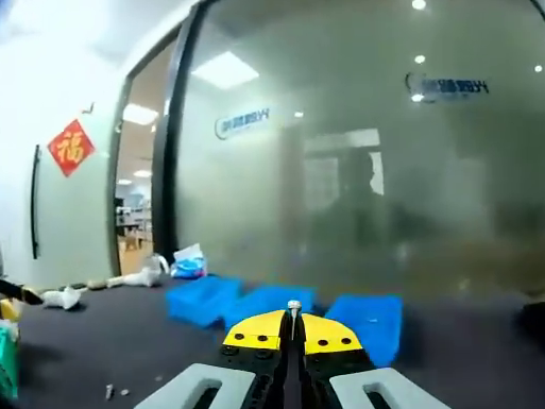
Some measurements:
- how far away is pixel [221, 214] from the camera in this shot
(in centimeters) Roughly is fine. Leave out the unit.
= 77
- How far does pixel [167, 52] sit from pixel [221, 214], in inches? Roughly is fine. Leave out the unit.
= 54
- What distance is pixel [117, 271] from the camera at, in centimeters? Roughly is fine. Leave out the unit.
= 143
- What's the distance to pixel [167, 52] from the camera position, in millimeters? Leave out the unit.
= 1228
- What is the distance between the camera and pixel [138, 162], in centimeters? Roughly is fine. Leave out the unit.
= 138
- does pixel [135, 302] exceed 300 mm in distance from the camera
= Yes
